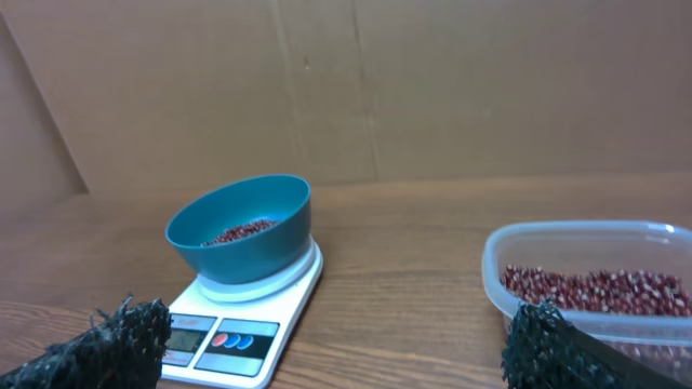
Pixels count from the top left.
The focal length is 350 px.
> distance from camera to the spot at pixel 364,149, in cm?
approx. 64.4cm
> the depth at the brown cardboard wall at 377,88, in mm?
approx. 592mm
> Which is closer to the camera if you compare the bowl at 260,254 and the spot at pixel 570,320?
the spot at pixel 570,320
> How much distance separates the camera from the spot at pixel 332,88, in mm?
approx. 617mm
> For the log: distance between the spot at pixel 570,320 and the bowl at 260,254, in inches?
approx. 10.4in
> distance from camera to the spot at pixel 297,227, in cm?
approx. 37.4cm
